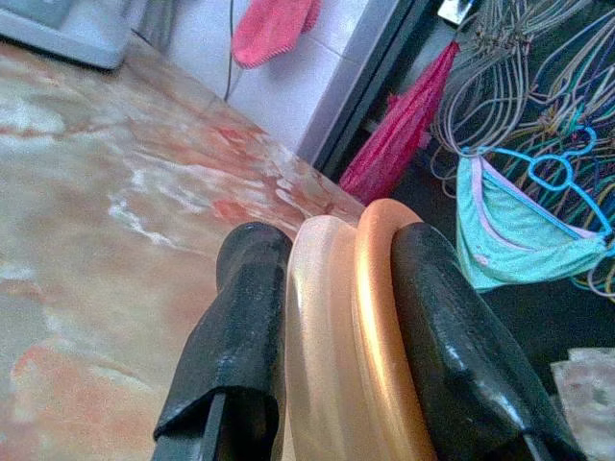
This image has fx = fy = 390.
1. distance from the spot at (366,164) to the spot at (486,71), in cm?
25.7cm
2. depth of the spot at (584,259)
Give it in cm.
57.2cm
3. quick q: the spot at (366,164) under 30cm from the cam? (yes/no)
No
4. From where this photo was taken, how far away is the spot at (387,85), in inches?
31.4in
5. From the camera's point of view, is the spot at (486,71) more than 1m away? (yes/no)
No
